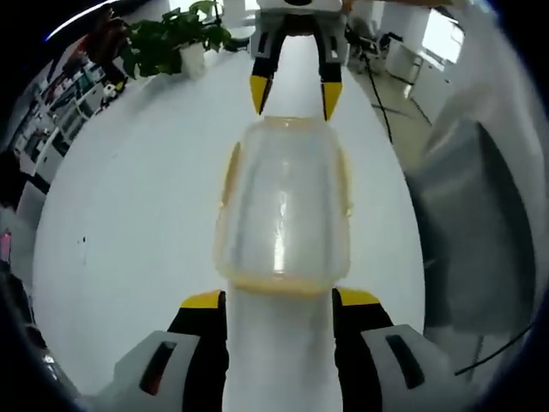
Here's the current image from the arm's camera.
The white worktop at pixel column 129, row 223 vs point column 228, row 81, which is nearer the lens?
The white worktop at pixel column 129, row 223.

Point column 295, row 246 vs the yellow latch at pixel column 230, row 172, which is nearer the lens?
Point column 295, row 246.

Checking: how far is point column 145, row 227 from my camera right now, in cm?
21.4 cm.

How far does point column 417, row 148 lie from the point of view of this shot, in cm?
146.5 cm.

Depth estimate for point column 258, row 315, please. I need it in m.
0.173 m.

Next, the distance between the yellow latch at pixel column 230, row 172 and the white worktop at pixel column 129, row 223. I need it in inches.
7.4 in.

